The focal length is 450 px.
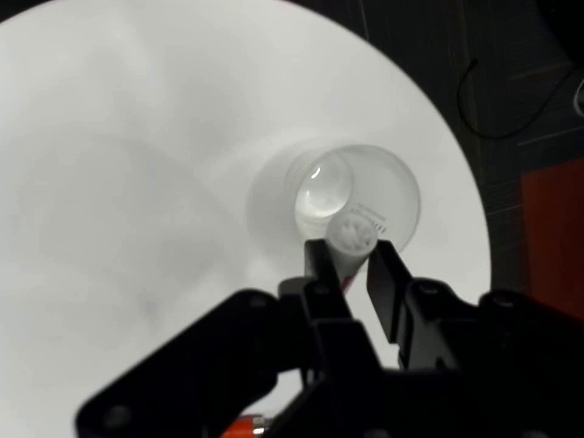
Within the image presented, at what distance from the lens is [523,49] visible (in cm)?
119.6

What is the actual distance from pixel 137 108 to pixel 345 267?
10.89 inches

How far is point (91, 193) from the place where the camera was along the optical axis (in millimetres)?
380

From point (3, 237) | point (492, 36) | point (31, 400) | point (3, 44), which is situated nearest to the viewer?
point (3, 44)

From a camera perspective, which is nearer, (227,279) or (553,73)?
(227,279)

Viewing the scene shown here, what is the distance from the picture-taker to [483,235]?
18.03 inches

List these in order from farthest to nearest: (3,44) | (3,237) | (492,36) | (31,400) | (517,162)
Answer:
(517,162) > (492,36) > (31,400) > (3,237) > (3,44)

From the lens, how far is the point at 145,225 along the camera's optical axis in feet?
1.300

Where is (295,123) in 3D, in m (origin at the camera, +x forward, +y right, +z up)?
(0.398, 0.003, 0.085)

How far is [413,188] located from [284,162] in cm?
13.1

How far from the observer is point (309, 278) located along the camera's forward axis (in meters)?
0.141

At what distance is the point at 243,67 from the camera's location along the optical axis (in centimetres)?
37.8

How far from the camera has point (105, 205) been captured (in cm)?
38.5

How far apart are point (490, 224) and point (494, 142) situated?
23.3cm

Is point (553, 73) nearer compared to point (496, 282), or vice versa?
point (553, 73)

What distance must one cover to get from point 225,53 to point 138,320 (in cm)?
25.7

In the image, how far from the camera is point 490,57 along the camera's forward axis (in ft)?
3.883

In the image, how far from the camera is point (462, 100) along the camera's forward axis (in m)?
1.197

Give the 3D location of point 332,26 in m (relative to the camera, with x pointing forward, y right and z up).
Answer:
(0.382, 0.034, 0.164)

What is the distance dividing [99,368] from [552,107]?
129.4 cm

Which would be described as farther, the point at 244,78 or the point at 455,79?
the point at 455,79

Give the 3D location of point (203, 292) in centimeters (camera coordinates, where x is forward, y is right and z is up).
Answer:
(42.3, -8.5, -7.1)

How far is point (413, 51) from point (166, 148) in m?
0.934
